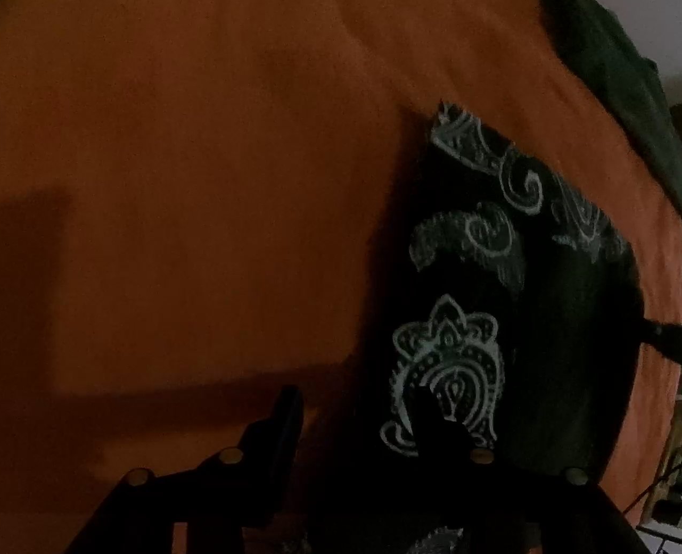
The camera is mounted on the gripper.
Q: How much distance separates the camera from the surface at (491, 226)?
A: about 5.3 in
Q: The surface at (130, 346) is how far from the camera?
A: about 4.1 in
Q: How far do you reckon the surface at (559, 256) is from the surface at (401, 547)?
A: about 6.8 in
